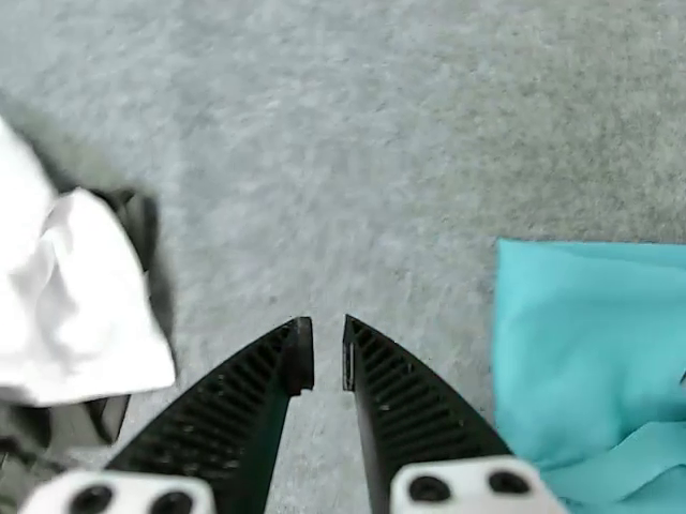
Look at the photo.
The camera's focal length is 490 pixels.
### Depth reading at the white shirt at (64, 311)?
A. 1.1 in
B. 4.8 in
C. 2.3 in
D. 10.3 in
D. 10.3 in

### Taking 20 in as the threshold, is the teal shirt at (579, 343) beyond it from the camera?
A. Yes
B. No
B. No

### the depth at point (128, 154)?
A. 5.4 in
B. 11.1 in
B. 11.1 in

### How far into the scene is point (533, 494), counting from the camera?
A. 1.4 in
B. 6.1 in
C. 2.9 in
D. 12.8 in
C. 2.9 in

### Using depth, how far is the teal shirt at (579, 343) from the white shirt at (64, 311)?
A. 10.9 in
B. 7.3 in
A. 10.9 in

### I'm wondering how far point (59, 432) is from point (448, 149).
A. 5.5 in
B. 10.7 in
B. 10.7 in

